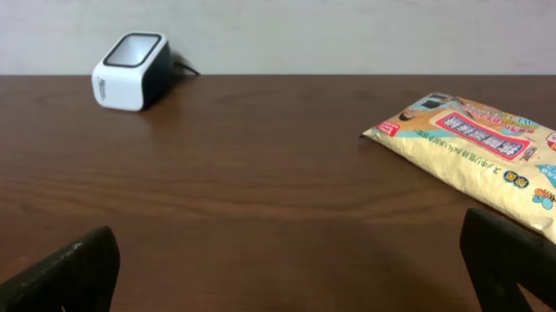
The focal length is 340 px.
The remaining forward travel before the fingers are even with the wipes packet at <528, 171> is 19 centimeters.
With the gripper as reference, the wipes packet at <528, 171> sits to the right.
